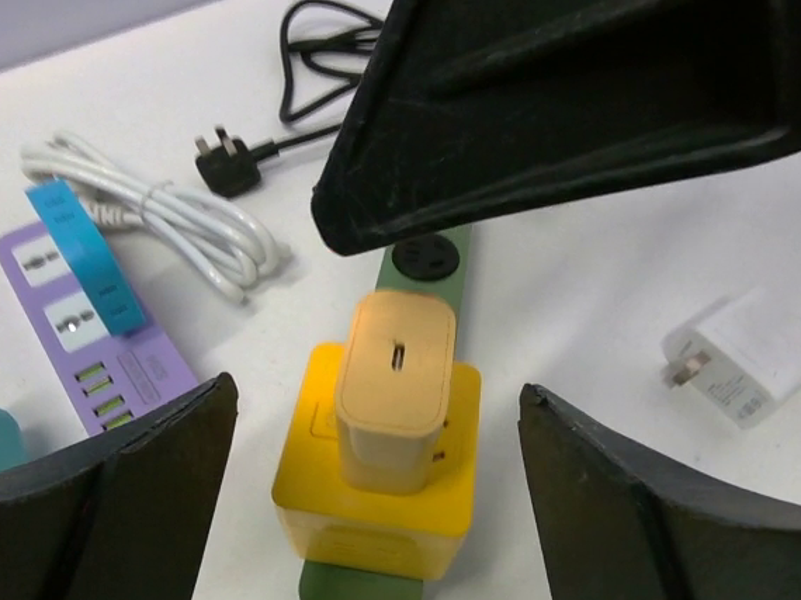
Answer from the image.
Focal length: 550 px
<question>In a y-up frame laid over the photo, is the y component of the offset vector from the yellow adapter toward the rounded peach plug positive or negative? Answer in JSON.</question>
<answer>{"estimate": "positive"}</answer>
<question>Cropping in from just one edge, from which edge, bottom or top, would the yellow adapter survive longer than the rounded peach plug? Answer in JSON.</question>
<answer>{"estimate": "top"}</answer>
